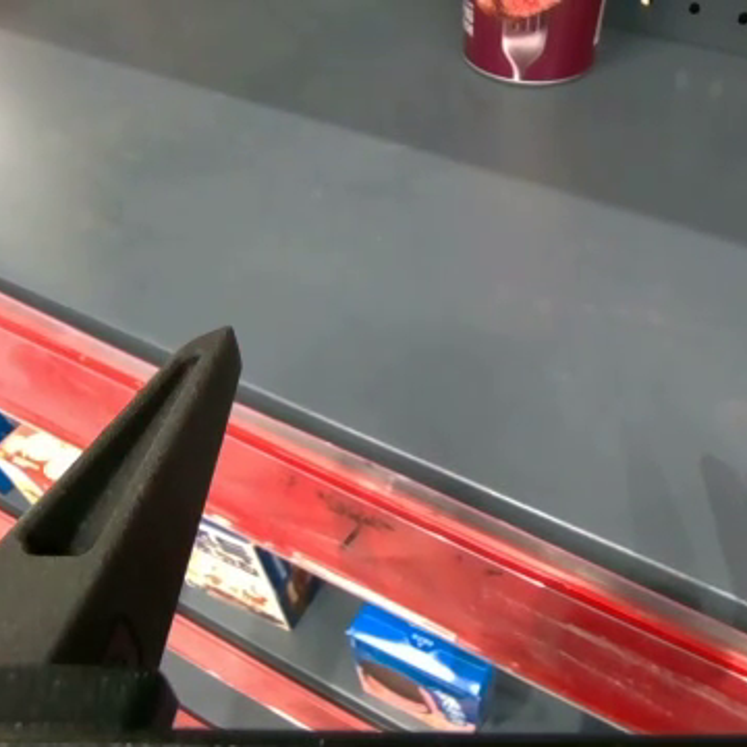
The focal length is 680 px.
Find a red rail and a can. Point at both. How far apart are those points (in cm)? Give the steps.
Red rail: at (673, 675), depth ≈ 27.5 cm
Can: at (530, 38), depth ≈ 53.2 cm
Gap in the image plane ≈ 38.8 cm
Depth gap = 53.2 - 27.5 = 25.7 cm
Distance = √(gap in the image plane² + depth gap²) = √(38.8² + 25.7²) = 46.5 cm
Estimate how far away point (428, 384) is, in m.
0.338
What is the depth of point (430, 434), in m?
0.317
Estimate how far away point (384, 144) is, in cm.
48.6
